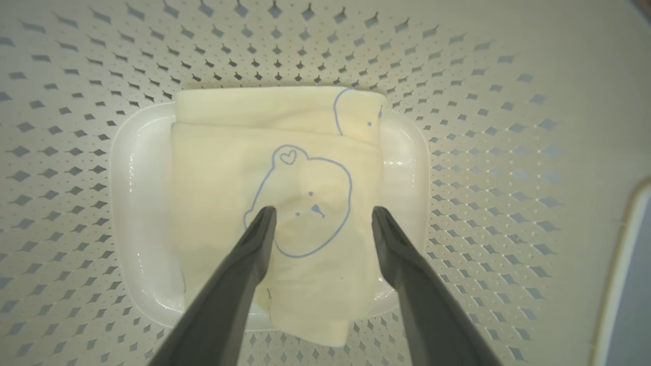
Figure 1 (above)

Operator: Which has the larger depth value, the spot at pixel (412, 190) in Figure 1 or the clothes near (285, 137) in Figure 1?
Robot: The spot at pixel (412, 190) in Figure 1.
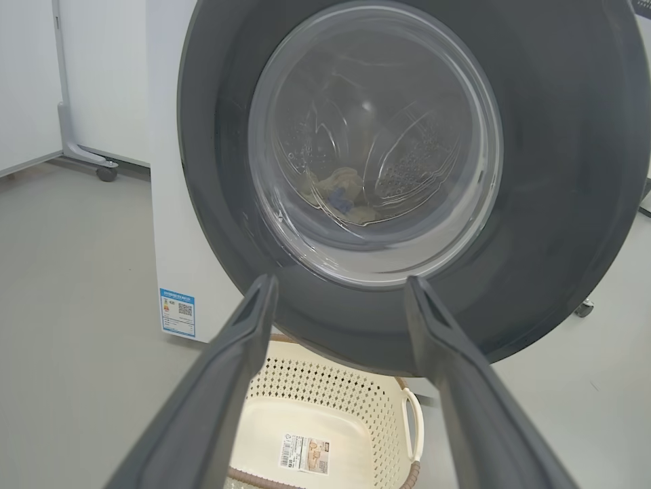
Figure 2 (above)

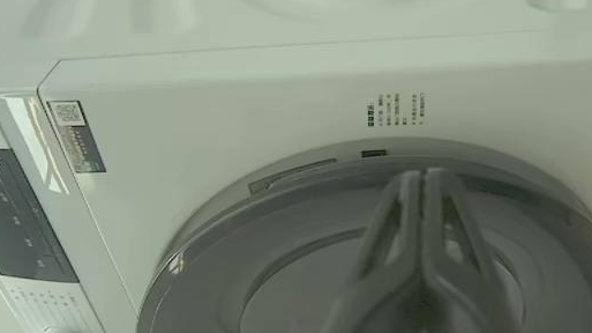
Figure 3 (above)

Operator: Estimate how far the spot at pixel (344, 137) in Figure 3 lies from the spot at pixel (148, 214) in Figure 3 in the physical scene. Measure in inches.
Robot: 6.9 inches.
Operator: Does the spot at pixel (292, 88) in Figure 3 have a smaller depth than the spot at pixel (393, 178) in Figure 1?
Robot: No.
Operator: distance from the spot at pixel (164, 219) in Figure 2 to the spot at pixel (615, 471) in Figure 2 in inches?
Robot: 38.8 inches.
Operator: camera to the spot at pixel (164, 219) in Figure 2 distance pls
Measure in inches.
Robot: 21.1 inches.
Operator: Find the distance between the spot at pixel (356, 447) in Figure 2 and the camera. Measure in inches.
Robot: 22.3 inches.
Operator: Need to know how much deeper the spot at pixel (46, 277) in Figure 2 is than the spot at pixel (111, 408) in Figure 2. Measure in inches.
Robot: 8.8 inches.
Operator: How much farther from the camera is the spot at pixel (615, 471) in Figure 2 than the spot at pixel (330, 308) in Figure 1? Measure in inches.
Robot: 18.8 inches.
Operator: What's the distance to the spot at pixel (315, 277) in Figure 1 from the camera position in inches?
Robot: 5.5 inches.
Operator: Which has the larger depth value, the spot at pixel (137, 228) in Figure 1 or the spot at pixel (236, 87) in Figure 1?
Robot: The spot at pixel (137, 228) in Figure 1.
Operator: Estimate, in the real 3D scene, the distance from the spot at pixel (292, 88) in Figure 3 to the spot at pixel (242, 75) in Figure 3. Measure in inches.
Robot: 1.4 inches.
